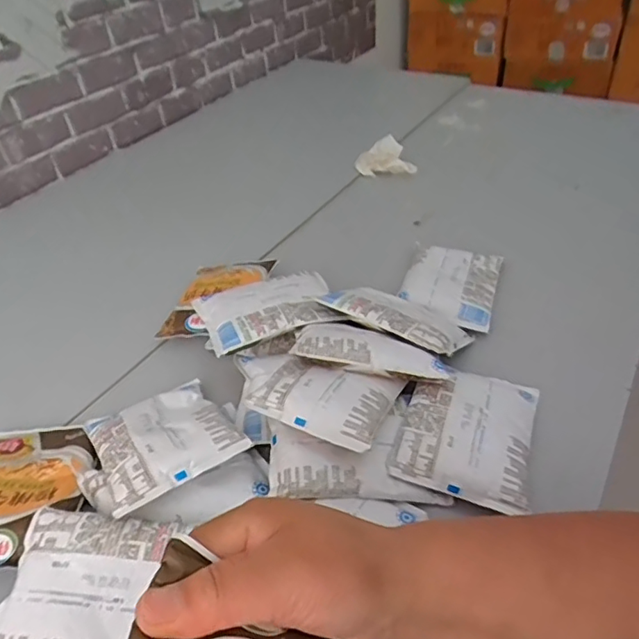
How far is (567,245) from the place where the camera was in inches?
53.58

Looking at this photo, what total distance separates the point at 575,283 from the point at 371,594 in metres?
1.447

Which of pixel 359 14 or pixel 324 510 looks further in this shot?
pixel 359 14

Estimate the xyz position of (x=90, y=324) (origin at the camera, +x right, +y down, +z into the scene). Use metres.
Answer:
(-0.383, 0.008, 0.914)

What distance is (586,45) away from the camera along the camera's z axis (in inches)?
53.31

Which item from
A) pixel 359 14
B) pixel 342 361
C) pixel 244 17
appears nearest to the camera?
pixel 342 361

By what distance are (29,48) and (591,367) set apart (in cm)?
167.2

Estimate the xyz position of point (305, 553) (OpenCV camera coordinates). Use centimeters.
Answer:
(-0.6, 9.9, 23.0)

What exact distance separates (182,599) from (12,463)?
276 mm

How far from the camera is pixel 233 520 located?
0.254 m

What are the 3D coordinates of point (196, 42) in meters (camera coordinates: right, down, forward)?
(-0.222, -0.502, 0.987)

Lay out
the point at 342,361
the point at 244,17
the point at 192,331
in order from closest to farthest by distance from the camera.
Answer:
1. the point at 342,361
2. the point at 192,331
3. the point at 244,17

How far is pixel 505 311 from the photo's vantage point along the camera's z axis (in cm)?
163.1

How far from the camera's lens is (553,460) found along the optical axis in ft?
6.335

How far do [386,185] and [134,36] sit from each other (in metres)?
0.489

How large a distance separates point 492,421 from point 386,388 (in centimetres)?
8.4

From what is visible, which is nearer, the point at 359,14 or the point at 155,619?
the point at 155,619

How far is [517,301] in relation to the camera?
1.584 metres

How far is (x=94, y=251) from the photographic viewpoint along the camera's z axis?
3.036 feet

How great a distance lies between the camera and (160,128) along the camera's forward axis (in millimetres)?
982

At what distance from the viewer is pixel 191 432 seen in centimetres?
39.8

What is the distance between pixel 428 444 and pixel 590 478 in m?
1.840

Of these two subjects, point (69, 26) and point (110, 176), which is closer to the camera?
point (69, 26)
